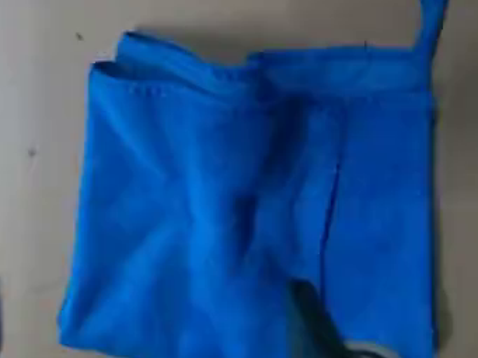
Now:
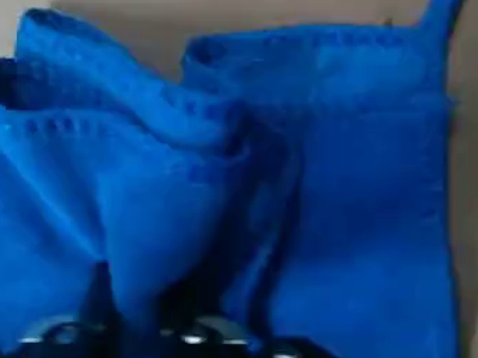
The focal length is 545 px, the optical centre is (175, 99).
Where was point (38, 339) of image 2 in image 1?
on the gripper
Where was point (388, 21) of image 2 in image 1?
[381, 49]
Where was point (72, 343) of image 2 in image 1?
on the gripper
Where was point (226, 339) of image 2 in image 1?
on the gripper
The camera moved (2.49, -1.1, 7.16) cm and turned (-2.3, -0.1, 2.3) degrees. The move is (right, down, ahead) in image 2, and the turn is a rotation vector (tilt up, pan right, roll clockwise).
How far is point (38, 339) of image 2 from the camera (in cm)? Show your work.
Match in image 1: it moves with the camera, so can't triangulate
Depth ≈ 10.7 cm
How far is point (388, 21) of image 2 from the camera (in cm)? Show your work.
Match in image 1: (381, 49)
Lens distortion: small
Without the rotation = (381, 49) rotated by (2.3, 0.1, -2.3) degrees = (380, 18)
Parallax in x = 380 - 388 = -8 px, too small to triangulate
Depth ≈ 13.8 cm
